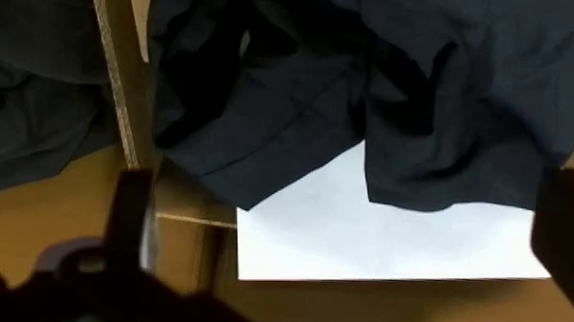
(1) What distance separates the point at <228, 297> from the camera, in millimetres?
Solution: About 526 millimetres.
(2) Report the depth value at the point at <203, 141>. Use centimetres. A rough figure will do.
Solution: 43 centimetres, roughly.
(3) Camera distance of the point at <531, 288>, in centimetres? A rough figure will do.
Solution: About 54 centimetres from the camera.
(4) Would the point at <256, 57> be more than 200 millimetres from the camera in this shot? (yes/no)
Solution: Yes
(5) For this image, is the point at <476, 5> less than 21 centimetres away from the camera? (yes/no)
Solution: No
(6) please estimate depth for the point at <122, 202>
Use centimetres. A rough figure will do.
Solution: It's roughly 14 centimetres from the lens.
